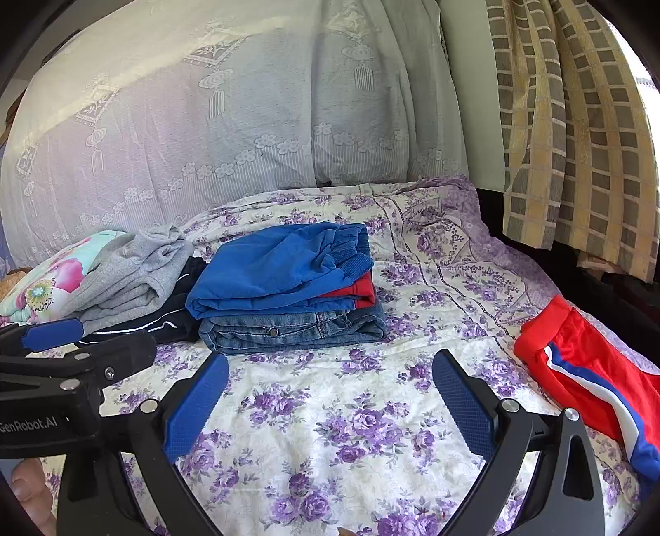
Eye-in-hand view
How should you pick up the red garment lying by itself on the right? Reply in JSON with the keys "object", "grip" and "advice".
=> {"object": "red garment", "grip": "gentle pinch on the fabric", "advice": "Close the jaws on a raised fold, avoid catching the bedsheet underneath, and lift slowly."}
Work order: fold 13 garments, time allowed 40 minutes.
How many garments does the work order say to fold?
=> 13 garments
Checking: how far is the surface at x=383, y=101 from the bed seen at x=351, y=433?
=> 0.704 metres
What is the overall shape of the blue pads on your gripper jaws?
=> Roughly rectangular
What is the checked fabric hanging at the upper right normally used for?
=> Covering a window
